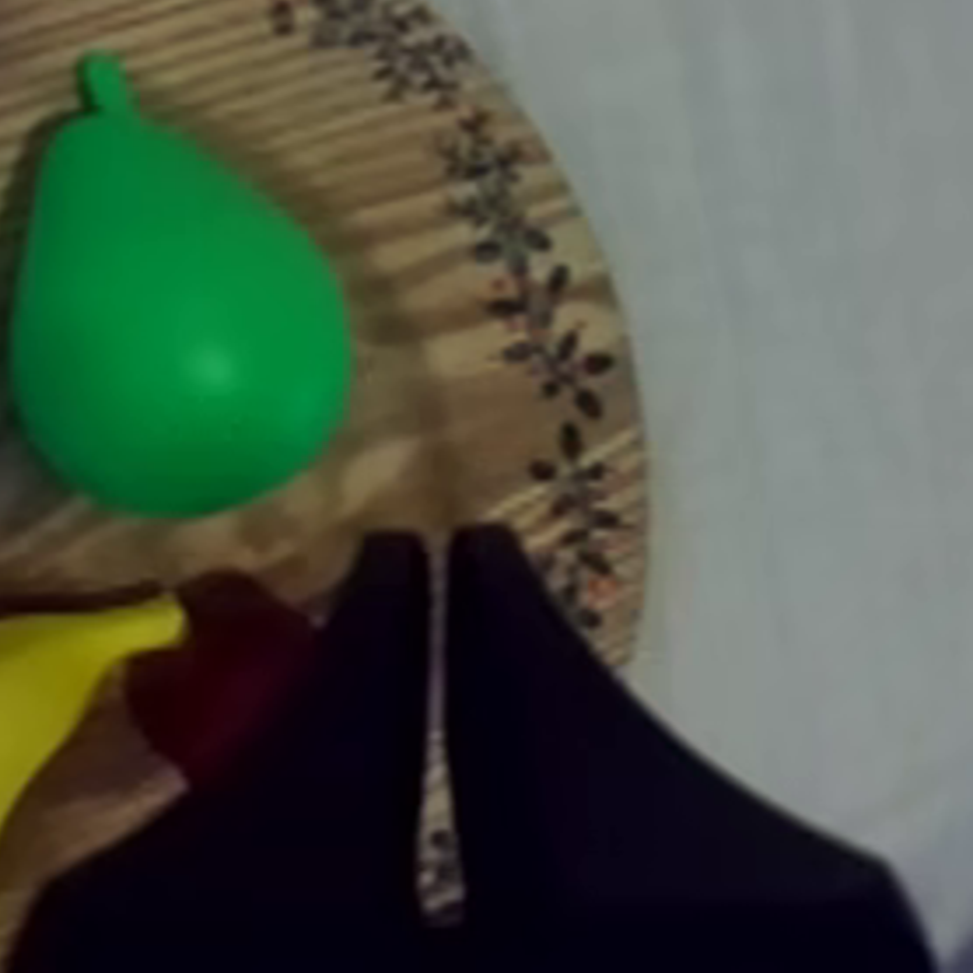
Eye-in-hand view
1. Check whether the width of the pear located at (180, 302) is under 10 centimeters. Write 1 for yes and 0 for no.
1
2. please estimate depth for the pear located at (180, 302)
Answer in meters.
The pear located at (180, 302) appears at a camera distance of 0.257 meters.
